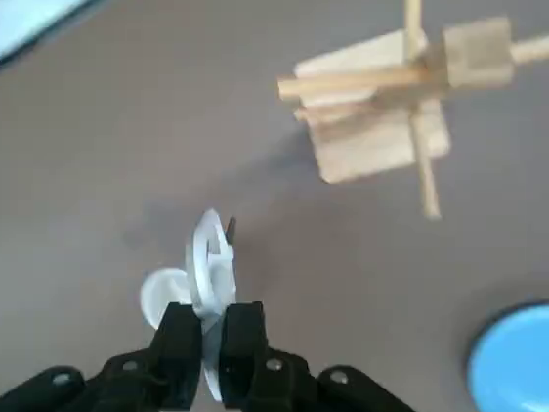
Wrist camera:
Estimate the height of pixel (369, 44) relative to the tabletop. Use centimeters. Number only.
1.5

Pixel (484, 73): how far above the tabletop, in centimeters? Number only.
33.5

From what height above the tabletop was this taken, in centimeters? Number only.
52.3

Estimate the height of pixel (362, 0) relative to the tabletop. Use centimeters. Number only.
0.0

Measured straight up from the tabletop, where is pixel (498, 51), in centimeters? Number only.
33.5

